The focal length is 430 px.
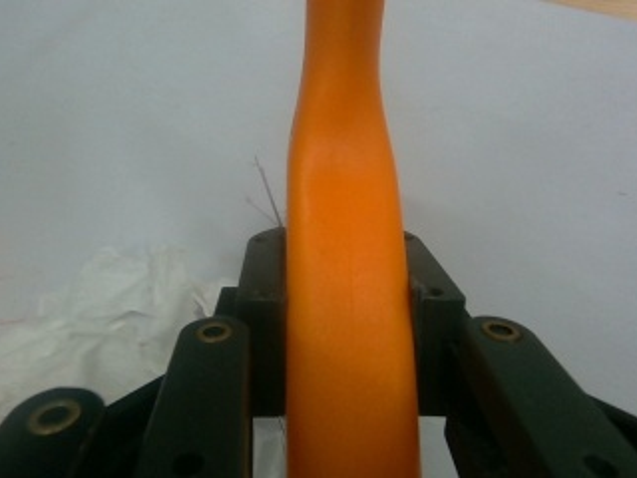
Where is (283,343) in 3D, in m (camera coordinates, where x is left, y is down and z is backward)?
(0.007, 0.019, -0.079)

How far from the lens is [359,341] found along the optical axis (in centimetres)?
7.7

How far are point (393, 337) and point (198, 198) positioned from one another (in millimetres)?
141

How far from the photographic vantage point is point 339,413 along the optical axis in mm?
73

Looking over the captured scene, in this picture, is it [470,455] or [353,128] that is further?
[353,128]

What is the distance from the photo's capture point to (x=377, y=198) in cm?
8.9

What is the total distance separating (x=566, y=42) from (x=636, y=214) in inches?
3.76

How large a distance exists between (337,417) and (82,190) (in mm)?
187

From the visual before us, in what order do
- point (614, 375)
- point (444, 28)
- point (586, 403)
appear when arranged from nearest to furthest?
point (586, 403), point (614, 375), point (444, 28)

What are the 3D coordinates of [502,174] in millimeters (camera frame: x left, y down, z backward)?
(-75, -26, -181)

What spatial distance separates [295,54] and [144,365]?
0.172m

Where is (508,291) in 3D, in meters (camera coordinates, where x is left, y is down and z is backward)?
(-0.067, 0.019, -0.157)

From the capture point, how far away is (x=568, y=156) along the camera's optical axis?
181 millimetres

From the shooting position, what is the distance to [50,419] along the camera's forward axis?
56mm

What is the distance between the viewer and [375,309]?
80 millimetres

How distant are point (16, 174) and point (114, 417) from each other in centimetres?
20.9

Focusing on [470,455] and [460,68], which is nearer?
[470,455]

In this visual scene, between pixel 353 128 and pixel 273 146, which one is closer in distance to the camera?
pixel 353 128

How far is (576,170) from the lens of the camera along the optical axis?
0.583 ft

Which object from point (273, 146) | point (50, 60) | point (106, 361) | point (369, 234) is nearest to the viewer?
point (369, 234)

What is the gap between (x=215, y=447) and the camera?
49 millimetres

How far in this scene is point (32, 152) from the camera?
22.2 centimetres

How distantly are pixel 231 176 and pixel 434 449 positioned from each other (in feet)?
0.448
